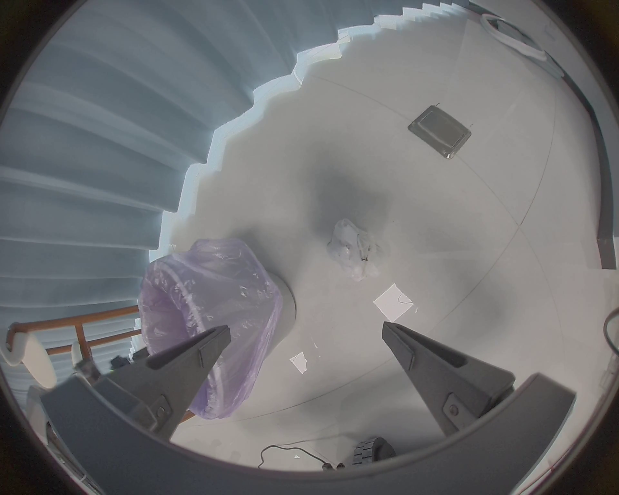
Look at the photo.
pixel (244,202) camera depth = 0.417 m
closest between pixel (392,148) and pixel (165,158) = Pixel (392,148)
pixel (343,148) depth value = 0.340 m
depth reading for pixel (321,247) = 0.346 m
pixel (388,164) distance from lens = 0.306 m
